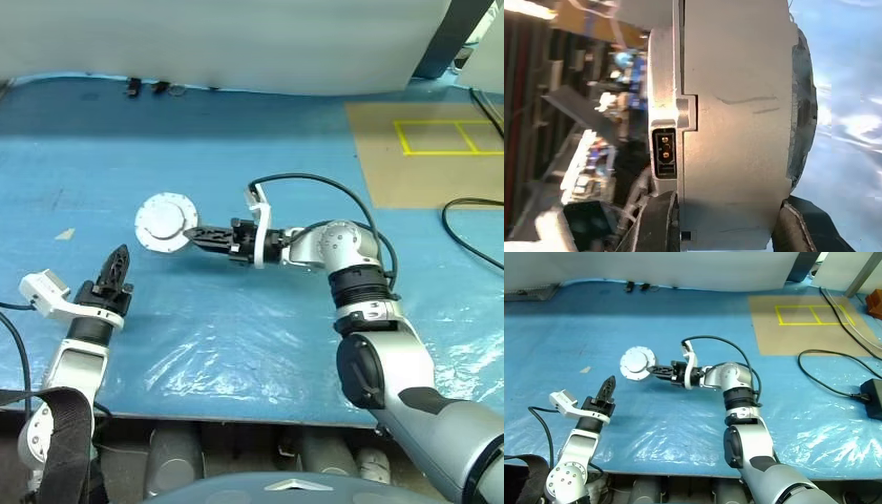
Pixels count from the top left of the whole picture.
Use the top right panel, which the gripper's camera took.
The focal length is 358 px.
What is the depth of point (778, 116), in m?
0.08
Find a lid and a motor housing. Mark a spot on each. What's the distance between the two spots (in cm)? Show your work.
Lid: pixel (803, 87), depth ≈ 8.3 cm
Motor housing: pixel (732, 105), depth ≈ 8.2 cm
Gap across the image ≈ 1.7 cm
Depth gap = 8.3 − 8.2 = 0.1 cm
Straight-line distance = √(gap across the image² + depth gap²) = √(1.7² + 0.1²) = 1.7 cm
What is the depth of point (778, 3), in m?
0.09
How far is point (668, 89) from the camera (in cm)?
9.2
